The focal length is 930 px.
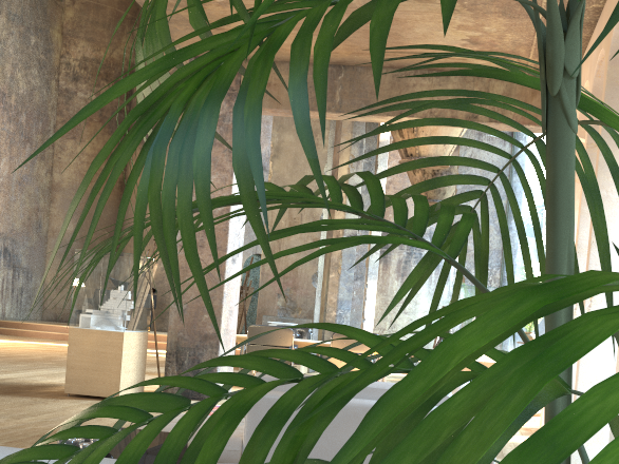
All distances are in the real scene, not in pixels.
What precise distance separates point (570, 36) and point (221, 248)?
9990mm

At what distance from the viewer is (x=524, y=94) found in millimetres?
10210

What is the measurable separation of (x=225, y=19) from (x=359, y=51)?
9.42 metres

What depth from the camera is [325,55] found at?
0.62 m

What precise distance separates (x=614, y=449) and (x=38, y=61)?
1015 inches

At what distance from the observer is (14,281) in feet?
78.2

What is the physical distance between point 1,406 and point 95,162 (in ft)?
27.4

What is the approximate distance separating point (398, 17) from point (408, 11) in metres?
0.21

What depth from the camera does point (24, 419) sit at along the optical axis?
7.72 m

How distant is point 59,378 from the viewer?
11.9 metres

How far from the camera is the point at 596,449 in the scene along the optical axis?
6979mm

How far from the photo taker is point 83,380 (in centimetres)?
976

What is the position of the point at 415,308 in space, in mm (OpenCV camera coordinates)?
(2705, 1945, 23515)

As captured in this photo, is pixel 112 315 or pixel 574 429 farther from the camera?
pixel 112 315

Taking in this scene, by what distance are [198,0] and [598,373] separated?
6861 mm

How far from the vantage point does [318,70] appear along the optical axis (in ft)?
2.03

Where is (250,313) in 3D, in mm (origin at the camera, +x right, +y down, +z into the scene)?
(-1567, 2207, 25026)

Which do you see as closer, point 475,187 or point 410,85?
point 410,85

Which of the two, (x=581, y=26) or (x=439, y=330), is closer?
(x=439, y=330)

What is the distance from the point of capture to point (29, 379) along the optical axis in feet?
37.5

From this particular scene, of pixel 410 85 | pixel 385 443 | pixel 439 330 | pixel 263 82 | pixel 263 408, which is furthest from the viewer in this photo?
pixel 410 85

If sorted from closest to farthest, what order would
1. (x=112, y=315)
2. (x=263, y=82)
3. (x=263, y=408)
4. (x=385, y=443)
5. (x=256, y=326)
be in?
(x=385, y=443) < (x=263, y=82) < (x=263, y=408) < (x=256, y=326) < (x=112, y=315)

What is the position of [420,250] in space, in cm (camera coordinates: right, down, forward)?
(284, 47, 2364)
